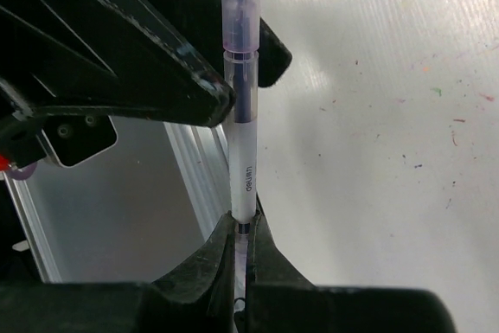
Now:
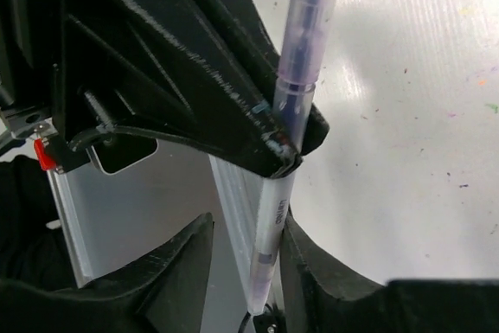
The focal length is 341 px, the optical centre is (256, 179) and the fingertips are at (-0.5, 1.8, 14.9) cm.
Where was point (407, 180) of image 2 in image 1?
[367, 165]
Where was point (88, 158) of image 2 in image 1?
[44, 153]
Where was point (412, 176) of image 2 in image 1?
[371, 161]
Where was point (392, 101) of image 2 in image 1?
[347, 92]
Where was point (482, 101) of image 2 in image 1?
[427, 86]
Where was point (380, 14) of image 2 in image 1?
[329, 10]
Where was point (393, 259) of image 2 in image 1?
[360, 241]
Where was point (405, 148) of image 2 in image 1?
[362, 135]
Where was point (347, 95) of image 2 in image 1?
[305, 89]
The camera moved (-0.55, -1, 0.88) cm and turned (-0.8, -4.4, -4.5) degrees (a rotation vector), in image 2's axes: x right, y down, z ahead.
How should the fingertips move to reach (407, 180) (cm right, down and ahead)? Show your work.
In image 1: (367, 165)
Lens distortion: small
With the camera's turn undone = (367, 165) rotated by (0.8, 4.4, 4.5) degrees = (398, 170)
Shift in y = 170 - 180 = -10 px
Pixels from centre = 170 - 179 = -9 px
Depth = (focal length * move down - pixels from centre * move ahead) / shift = (341 * (-1) - (-9) * 0.88) / (-10) = (-341 - (-7.92)) / (-10) = -333.08 / (-10) = 33.3 cm
Right of the camera ≈ 14.9 cm
Down from the camera ≈ 0.0 cm
From the fingertips = (right, down, depth) - fingertips = (14.9, 0.0, 33.3) - (-0.5, 1.8, 14.9) = (15.4, -1.8, 18.4) cm
Is that point where the fingertips would close? no
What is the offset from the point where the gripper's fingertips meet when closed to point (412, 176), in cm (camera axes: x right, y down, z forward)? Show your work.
In image 1: (371, 161)
Lens distortion: small
With the camera's turn undone = (371, 161) rotated by (0.8, 4.4, 4.5) degrees = (402, 166)
Shift in x = 402 - 412 = -10 px
Pixels from centre = 402 - 256 = 146 px
Depth = (focal length * move right - pixels from centre * move ahead) / shift = (341 * (-0.55) - 146 * 0.88) / (-10) = (-187.55 - 128.48) / (-10) = -316.03 / (-10) = 31.6 cm
Right of the camera = (x - centre x) * depth / focal length = (412 - 256) * 31.6 / 341 = 14.5 cm
Down from the camera = (y - centre y) * depth / focal length = (176 - 179) * 31.6 / 341 = -0.3 cm
From the fingertips = (right, down, depth) - fingertips = (14.5, -0.3, 31.6) - (-0.5, 1.8, 14.9) = (15.0, -2.1, 16.7) cm
Is that point where the fingertips would close? no
